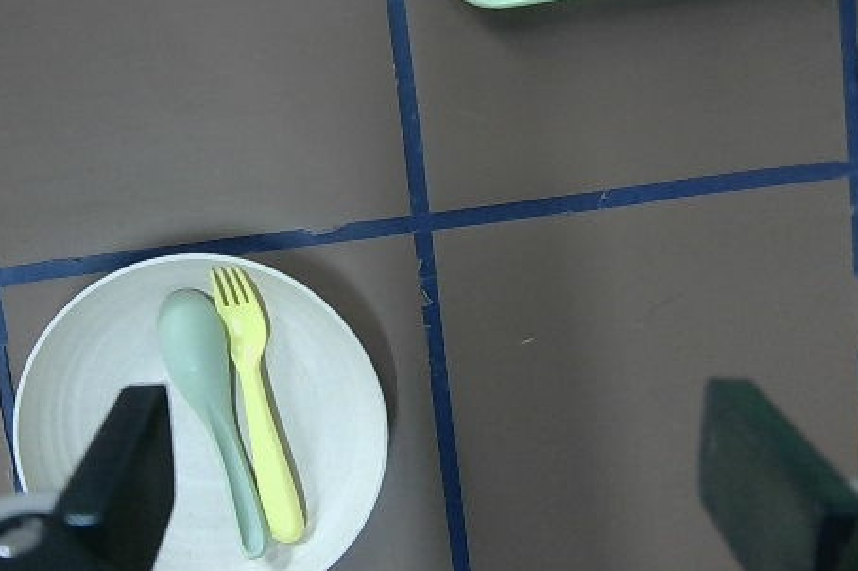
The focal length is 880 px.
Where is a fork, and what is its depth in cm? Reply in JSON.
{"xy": [235, 294], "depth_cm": 48.0}
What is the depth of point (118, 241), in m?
0.48
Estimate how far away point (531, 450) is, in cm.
49.8
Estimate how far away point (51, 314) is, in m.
0.49
